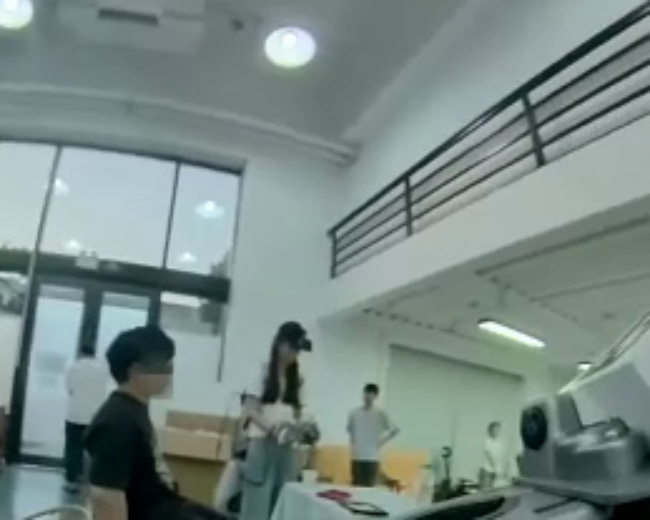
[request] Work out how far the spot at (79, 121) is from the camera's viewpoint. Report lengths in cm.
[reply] 431.6 centimeters
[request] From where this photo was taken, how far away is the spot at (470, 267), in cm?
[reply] 315.5 centimeters
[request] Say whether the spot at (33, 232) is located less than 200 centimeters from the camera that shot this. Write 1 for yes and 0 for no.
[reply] 0
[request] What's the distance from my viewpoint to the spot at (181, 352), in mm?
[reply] 4218 millimeters
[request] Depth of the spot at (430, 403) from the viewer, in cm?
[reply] 516.0 centimeters
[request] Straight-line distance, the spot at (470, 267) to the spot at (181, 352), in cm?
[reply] 315.2 centimeters
